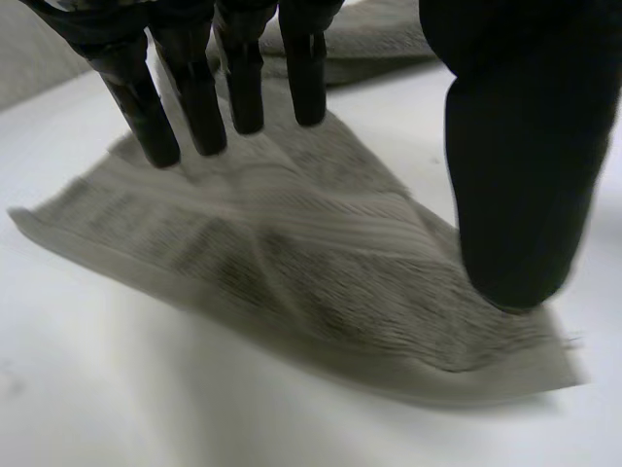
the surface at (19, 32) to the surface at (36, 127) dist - 19.7 cm
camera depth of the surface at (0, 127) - 55.4 cm
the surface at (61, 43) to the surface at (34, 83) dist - 8.1 cm
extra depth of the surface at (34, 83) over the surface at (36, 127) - 10.3 cm
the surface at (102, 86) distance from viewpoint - 60.0 cm
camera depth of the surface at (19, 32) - 59.4 cm
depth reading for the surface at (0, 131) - 54.3 cm
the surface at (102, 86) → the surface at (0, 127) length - 15.4 cm
